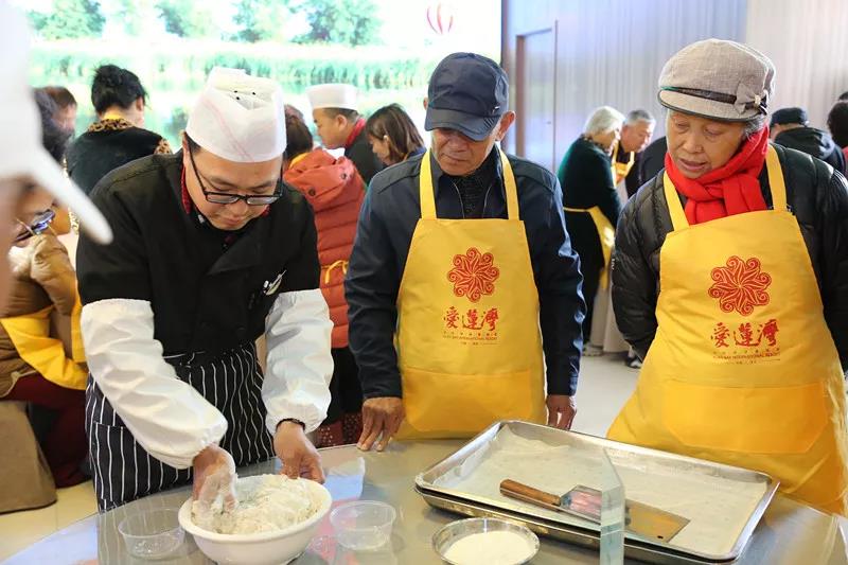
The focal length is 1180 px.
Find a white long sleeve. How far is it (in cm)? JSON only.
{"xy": [146, 384], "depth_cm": 226.7}
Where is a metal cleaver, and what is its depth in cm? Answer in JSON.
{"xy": [592, 509], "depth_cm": 219.7}
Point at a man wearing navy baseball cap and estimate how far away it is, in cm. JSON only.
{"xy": [463, 276], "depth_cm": 278.6}
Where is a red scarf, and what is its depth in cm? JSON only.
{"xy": [725, 183], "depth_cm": 262.7}
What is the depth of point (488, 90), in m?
2.819
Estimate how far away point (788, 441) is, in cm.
251.4
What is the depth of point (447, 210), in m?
2.869
